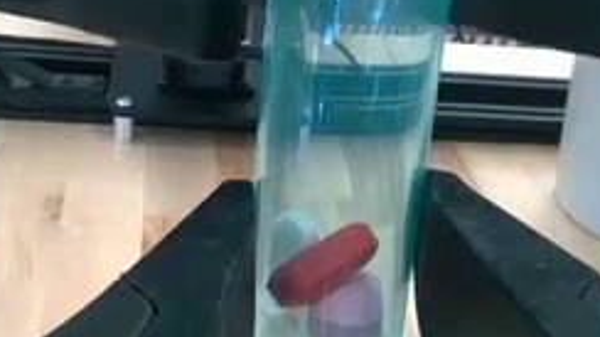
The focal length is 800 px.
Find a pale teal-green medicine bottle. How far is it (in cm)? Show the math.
Pixel: (352, 134)
Edge pixels: (257, 142), (428, 153)
Size in pixels = √((428 − 257)² + (153 − 142)²) = 171 px
Actual size ≈ 2.3 cm
Depth = focal length × actual size ÷ size in pixels = 800 × 2.3 ÷ 171 = 10.8 cm
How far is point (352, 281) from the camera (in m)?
0.107
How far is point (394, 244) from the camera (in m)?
0.109
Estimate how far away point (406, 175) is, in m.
0.107
